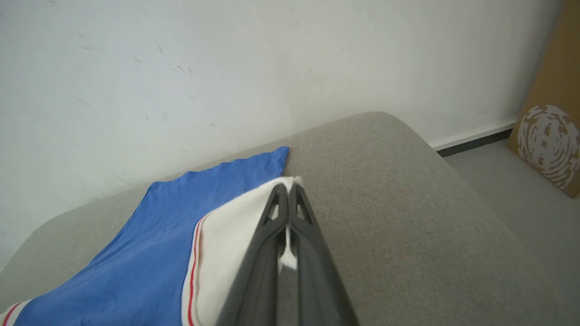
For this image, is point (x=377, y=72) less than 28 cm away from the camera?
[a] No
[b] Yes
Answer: a
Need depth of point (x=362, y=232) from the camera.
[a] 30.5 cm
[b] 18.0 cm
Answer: a
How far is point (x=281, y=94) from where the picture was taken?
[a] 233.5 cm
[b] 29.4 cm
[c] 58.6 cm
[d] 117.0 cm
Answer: c
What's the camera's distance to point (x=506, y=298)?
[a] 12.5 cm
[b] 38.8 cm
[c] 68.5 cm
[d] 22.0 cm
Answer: d
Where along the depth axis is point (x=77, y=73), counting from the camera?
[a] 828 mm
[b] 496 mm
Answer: b
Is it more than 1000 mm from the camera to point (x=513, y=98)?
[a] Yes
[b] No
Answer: b
